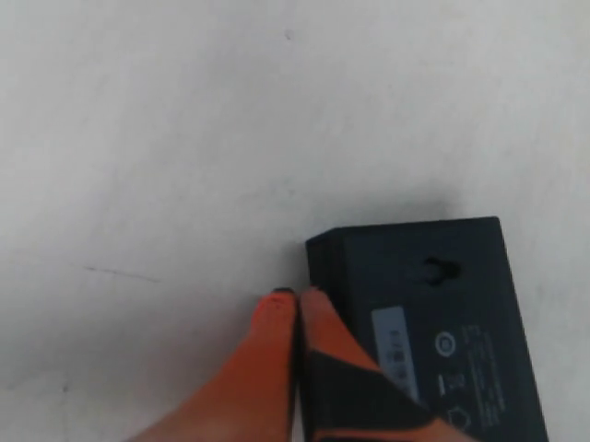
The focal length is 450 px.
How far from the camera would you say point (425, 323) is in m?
0.109

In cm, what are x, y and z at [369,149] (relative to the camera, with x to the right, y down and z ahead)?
(2.4, -1.6, 14.7)

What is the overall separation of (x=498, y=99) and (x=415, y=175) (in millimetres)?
50

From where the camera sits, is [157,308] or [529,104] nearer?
[157,308]

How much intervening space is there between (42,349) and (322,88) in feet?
0.347

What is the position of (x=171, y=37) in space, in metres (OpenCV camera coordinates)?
(-0.036, -0.048, 0.135)

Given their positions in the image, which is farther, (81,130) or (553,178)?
(553,178)

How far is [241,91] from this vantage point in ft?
0.453

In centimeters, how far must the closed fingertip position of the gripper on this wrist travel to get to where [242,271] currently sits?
2.1

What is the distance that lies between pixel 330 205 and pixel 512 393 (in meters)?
0.067

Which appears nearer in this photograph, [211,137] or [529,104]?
[211,137]

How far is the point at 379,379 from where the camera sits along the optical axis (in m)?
0.076

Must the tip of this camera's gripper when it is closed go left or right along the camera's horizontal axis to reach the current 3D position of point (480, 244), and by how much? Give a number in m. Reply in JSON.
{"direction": "right", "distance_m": 0.048}

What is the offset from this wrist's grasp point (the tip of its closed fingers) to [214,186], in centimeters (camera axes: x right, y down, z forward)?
(-2.4, -3.6, 0.8)

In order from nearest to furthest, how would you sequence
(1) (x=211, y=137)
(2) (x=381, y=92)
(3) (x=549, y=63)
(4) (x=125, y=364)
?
(4) (x=125, y=364) → (1) (x=211, y=137) → (2) (x=381, y=92) → (3) (x=549, y=63)

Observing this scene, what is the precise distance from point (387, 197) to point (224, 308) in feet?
0.201

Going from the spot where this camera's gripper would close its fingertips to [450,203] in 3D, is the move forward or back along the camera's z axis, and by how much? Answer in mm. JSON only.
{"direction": "forward", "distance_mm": 32}

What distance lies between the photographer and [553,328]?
0.153 meters

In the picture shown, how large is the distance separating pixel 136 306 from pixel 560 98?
17.1 cm

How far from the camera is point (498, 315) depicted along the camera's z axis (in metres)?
0.117

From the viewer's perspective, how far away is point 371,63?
0.156 meters

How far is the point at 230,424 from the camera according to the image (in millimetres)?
61

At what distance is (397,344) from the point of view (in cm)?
10.5

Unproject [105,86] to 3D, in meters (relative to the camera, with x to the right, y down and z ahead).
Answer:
(-0.052, -0.031, 0.125)

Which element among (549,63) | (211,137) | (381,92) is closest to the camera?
(211,137)

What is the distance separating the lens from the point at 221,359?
117mm

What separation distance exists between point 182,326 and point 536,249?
12.1 cm
